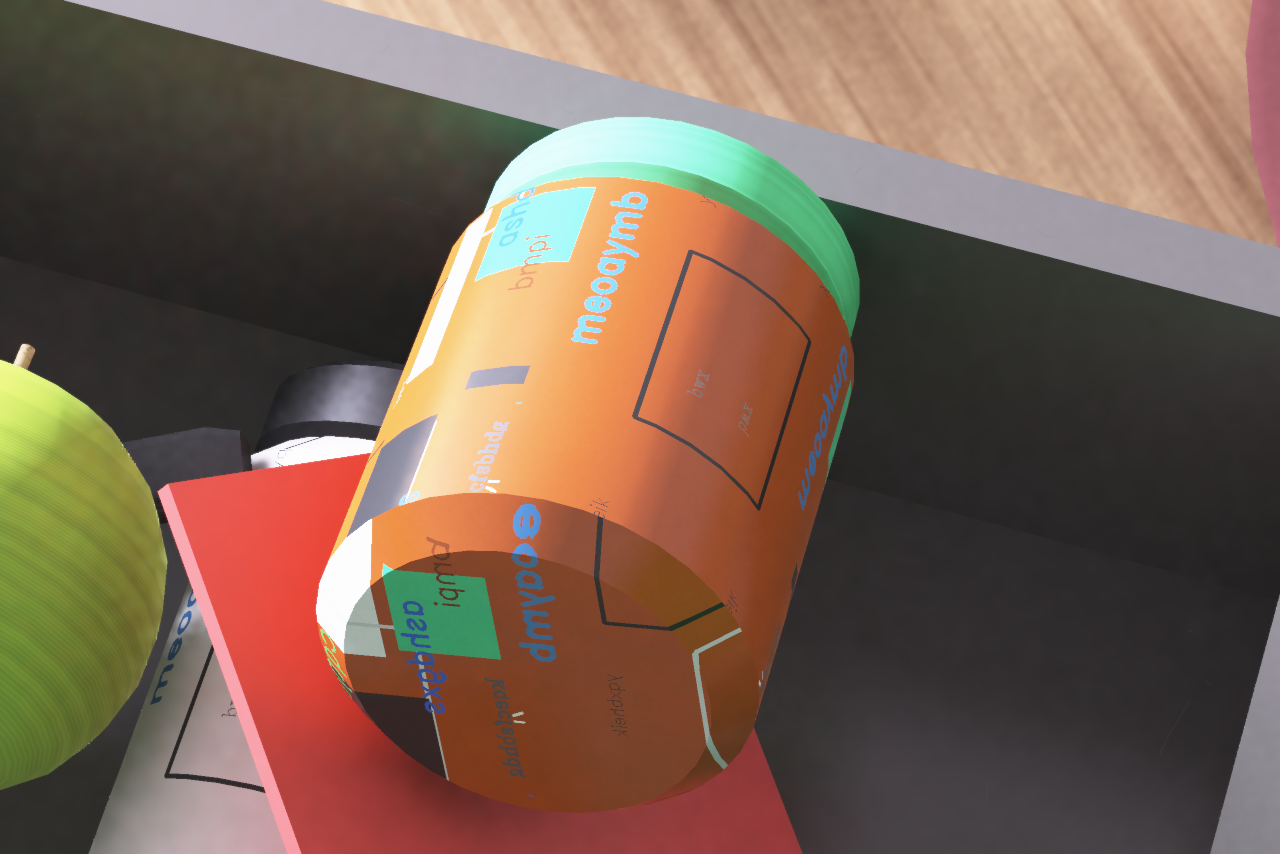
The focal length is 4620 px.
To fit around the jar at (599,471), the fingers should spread three inches.
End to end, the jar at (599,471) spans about four inches.
